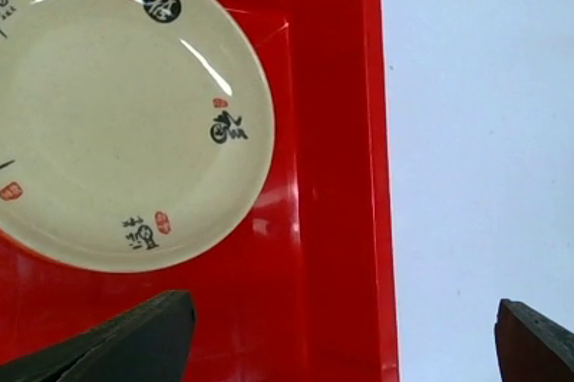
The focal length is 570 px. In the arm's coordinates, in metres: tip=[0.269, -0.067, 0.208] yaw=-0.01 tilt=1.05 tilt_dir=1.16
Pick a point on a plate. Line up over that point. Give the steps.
Plate: pixel (99, 104)
Going straight down, the gripper lands at: (152, 286)
Gap right in the image ≈ -0.035 m
Gap up in the image ≈ 0.088 m
Image right, in the arm's axes = (cos(yaw), sin(yaw)) = (cos(-0.01), sin(-0.01)) = (1.000, -0.010)
Image up, in the arm's axes = (-sin(yaw), cos(yaw)) = (0.010, 1.000)
Move = gap right × image right + gap up × image up = -0.035 × (1.000, -0.010) + 0.088 × (0.010, 1.000) = (-0.034, 0.088) m
New position = tip + move = (0.269, -0.067) + (-0.034, 0.088) = (0.235, 0.021) m
Distance to move = √((-0.034)² + 0.088²) = 0.094 m
Lined up already (within 0.02 m)? 0.094 ≥ 0.02, so no
